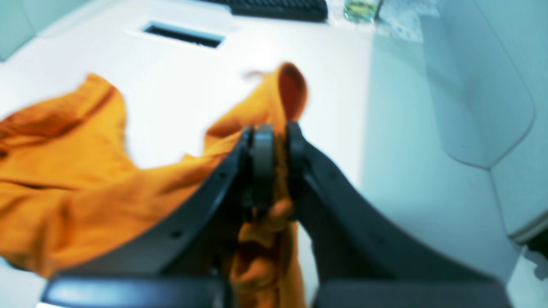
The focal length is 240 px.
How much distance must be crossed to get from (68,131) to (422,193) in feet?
1.644

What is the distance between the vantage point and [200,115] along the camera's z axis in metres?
0.371

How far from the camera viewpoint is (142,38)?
0.499 meters

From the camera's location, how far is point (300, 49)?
0.503 metres

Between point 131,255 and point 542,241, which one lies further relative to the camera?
point 542,241

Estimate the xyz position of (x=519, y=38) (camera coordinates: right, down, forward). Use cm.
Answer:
(35.4, -16.8, 33.2)

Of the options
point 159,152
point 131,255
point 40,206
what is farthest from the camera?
point 159,152

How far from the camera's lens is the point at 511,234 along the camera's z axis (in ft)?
0.905

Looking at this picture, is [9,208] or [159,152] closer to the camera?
[9,208]

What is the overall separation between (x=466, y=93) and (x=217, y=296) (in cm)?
55.8

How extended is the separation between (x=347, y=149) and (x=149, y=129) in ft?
0.970

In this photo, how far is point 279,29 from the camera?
1.818 ft

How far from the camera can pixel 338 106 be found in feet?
1.320

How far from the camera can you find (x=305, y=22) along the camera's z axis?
583 mm

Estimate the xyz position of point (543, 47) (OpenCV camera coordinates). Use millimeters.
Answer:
(339, -134, 287)

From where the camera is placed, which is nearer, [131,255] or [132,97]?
[131,255]

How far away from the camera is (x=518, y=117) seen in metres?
0.306

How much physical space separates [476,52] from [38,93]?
77.4 centimetres

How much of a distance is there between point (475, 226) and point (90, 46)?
71.5 centimetres

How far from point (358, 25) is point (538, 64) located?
15.13 inches

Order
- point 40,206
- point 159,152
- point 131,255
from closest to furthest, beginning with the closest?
point 131,255 → point 40,206 → point 159,152

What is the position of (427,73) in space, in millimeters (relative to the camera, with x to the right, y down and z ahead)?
(311, -165, 476)

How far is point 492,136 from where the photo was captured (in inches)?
13.57
